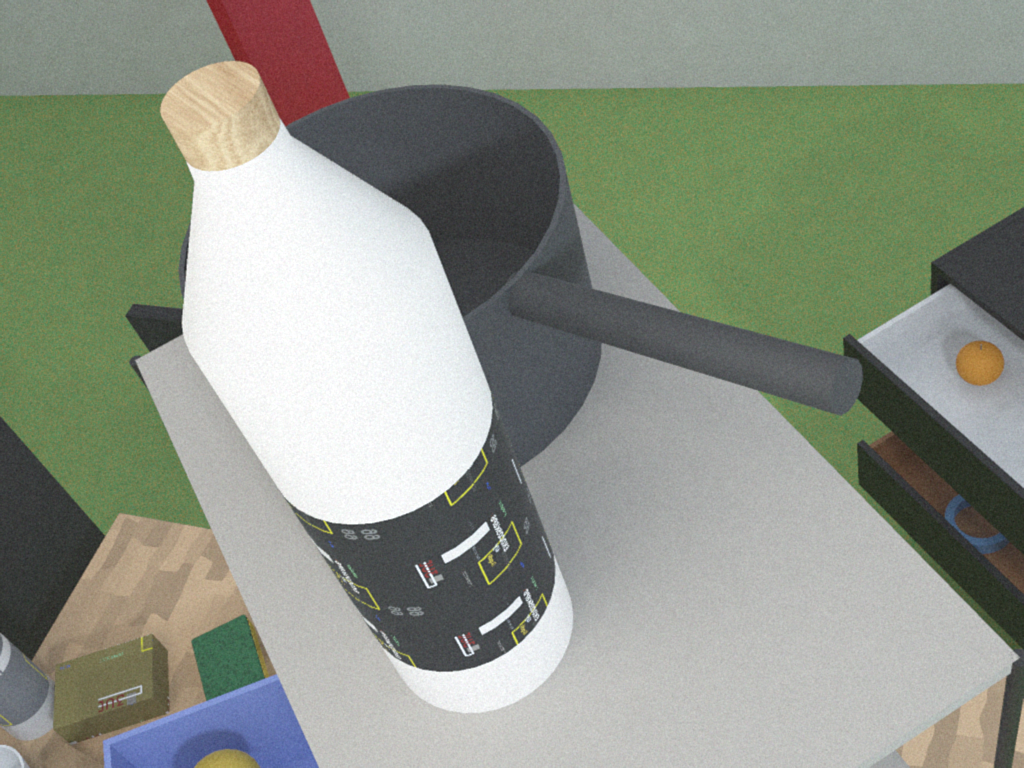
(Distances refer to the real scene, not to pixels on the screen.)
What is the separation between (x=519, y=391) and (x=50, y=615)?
132.1cm

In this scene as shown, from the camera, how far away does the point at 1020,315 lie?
167.7 cm

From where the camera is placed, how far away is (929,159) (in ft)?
9.385

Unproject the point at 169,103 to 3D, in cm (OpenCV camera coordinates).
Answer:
(-9.8, -8.0, 35.5)

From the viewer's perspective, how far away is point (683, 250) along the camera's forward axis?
285.8 centimetres

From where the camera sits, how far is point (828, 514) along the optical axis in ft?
1.898

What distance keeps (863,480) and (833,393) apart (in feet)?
5.318

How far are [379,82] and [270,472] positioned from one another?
3.219m

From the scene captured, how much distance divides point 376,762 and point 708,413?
0.236 m

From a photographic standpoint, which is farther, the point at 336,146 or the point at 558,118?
the point at 558,118

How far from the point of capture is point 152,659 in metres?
1.466

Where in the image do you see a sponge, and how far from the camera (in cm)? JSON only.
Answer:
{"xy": [229, 657], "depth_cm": 146.0}

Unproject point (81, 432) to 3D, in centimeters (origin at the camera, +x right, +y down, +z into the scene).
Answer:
(-101.9, 11.5, 293.8)

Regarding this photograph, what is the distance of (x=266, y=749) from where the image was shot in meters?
1.347

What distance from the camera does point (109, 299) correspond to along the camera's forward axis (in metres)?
3.231

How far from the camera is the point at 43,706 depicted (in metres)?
1.468

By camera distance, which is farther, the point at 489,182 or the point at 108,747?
the point at 108,747

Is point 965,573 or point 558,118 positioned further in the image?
point 558,118
